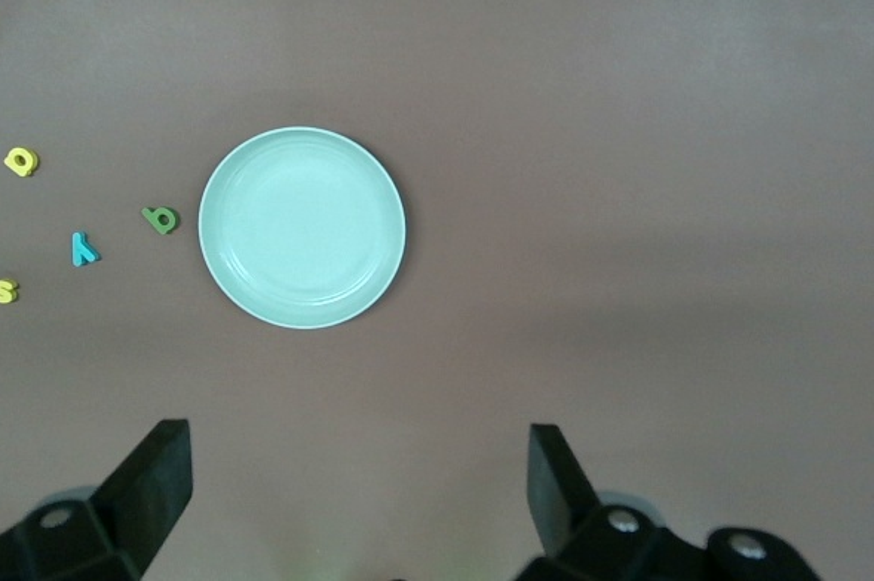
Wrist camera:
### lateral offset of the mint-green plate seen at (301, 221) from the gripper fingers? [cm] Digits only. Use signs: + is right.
-8.5

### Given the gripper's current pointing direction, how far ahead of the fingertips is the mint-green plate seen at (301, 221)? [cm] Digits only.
41.3

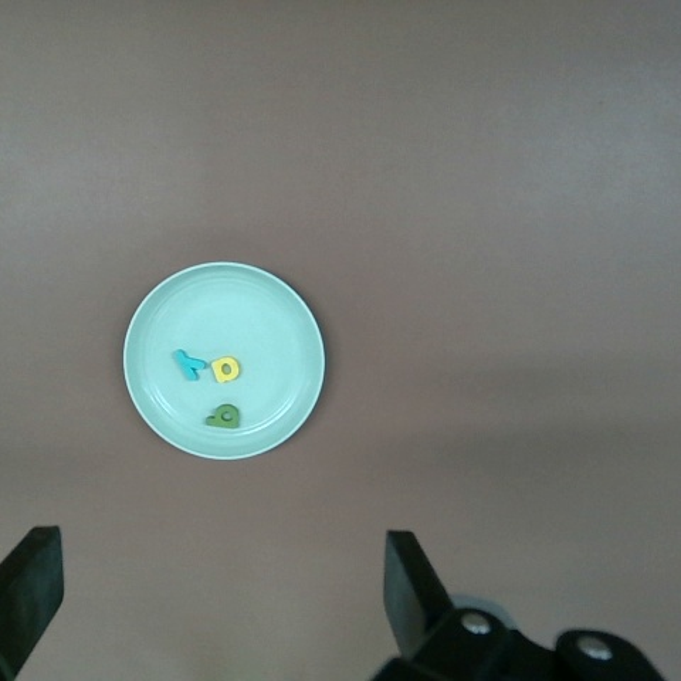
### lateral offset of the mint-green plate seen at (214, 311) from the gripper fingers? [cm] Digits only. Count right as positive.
-3.5

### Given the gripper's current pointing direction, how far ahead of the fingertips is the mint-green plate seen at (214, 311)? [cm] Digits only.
39.8

